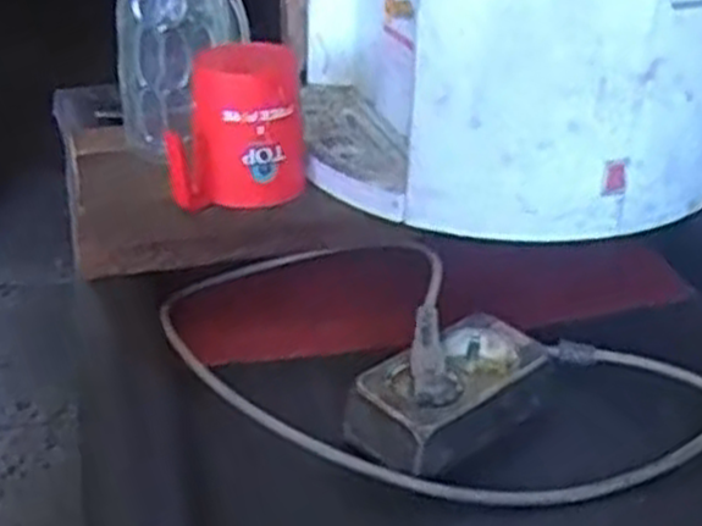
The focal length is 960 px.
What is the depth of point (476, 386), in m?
0.477
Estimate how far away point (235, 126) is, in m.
0.557
